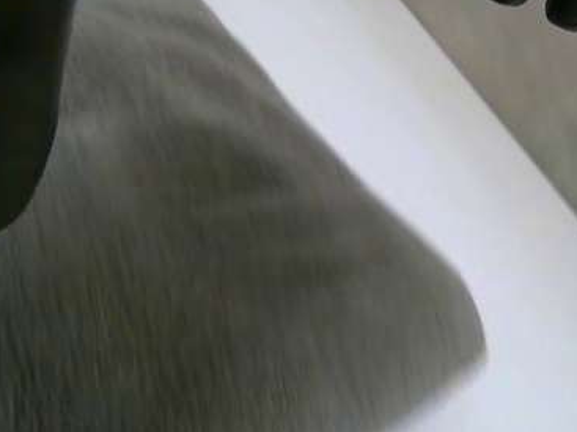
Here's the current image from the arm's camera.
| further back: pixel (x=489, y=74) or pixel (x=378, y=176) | pixel (x=489, y=74) |
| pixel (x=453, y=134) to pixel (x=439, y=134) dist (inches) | 1 |
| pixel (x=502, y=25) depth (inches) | 26 |
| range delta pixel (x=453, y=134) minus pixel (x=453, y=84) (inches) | -3 |
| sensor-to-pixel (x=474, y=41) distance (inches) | 26 |
